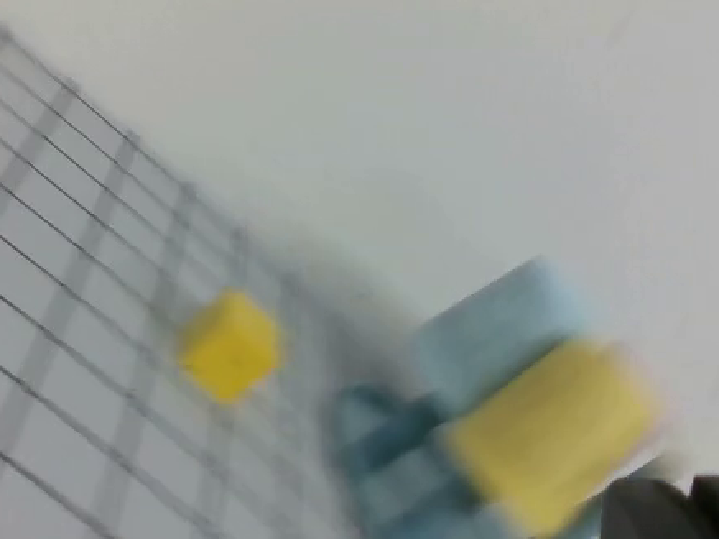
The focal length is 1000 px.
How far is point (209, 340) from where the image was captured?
0.484 meters

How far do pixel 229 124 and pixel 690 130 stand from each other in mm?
319

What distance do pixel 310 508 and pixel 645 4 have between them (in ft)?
1.302

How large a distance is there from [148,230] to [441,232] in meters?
0.238

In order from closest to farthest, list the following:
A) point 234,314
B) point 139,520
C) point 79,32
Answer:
point 139,520, point 234,314, point 79,32

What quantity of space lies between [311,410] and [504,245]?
22.7 centimetres

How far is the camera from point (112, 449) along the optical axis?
1.304 ft

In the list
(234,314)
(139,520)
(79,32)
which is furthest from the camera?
(79,32)

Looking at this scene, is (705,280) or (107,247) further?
(705,280)

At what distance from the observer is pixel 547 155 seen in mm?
712

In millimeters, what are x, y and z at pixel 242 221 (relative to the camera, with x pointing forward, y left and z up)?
(709, 83, 35)

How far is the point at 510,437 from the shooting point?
0.520m

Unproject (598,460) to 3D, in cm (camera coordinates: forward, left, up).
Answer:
(51.8, -12.1, -9.8)

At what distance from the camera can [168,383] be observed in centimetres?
47.1

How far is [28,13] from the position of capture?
627mm

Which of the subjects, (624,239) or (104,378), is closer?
(104,378)

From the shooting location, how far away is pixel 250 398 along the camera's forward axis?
21.00 inches

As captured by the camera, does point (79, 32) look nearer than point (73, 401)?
No

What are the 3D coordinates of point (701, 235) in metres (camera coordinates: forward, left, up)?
(0.757, -0.251, 0.024)

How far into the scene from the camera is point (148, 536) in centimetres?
37.7

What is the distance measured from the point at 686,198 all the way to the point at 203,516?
18.43 inches

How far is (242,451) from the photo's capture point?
0.486 metres

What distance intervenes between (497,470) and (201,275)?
20.9 centimetres
